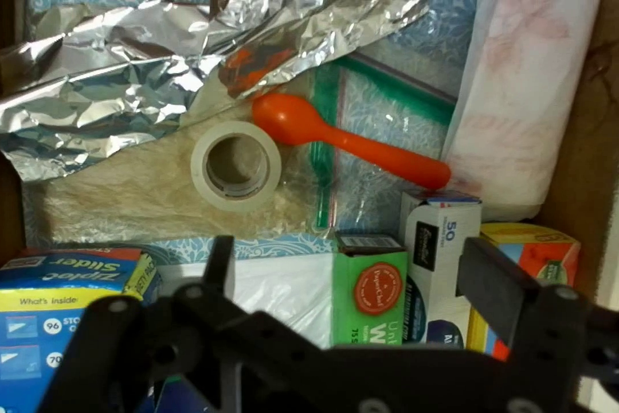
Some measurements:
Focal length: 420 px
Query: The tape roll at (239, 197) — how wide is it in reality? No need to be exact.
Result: About 58 mm
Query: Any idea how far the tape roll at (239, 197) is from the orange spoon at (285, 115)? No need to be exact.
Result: About 70 mm
